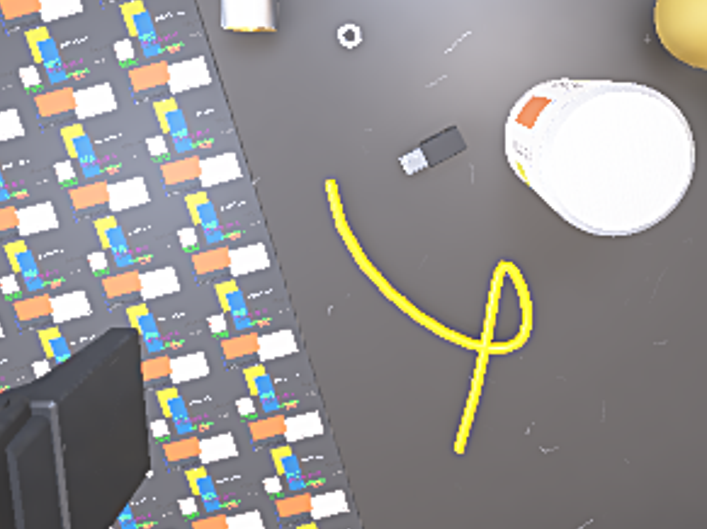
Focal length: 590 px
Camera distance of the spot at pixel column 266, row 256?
Close to 112.5 centimetres.
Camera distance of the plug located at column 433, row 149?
Close to 36.4 centimetres.
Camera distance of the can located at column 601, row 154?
Close to 26.3 centimetres.
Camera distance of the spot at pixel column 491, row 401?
Close to 43.2 centimetres.
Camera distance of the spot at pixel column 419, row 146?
Close to 36.5 centimetres.
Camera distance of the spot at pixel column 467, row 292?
Close to 40.7 centimetres.
